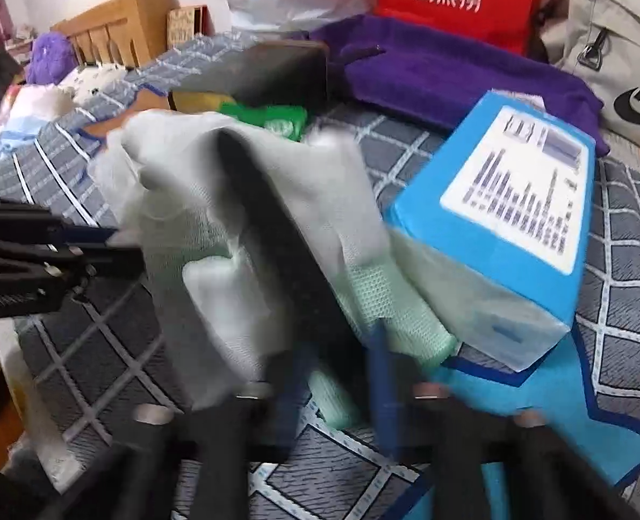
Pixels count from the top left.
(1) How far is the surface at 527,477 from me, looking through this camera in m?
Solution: 0.048
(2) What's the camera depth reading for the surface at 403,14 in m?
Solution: 0.369
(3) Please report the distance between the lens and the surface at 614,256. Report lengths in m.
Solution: 0.164
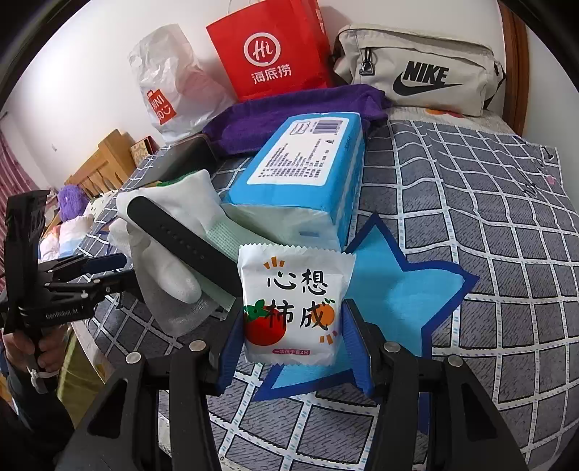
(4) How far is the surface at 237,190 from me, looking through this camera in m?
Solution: 0.168
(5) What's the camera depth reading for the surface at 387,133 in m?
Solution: 0.276
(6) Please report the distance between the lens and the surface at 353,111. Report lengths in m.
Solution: 0.327
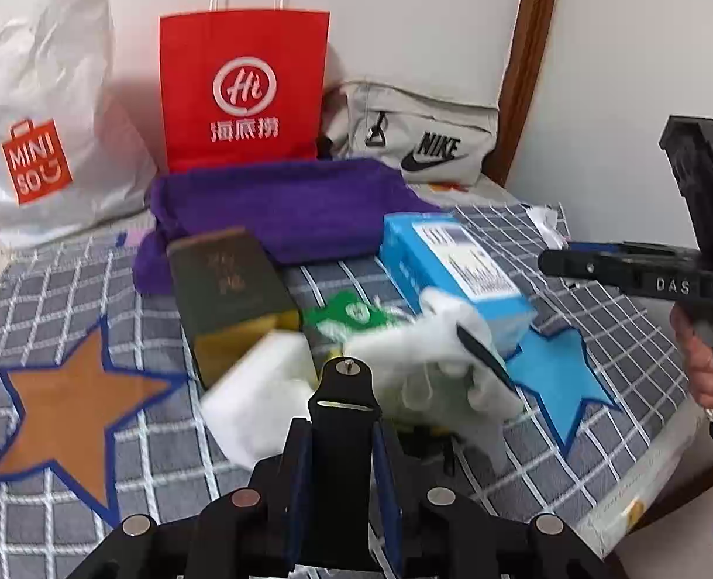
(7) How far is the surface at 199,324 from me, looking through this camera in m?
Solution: 0.214
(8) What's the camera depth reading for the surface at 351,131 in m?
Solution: 0.548
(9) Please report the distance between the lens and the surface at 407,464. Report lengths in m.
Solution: 0.084
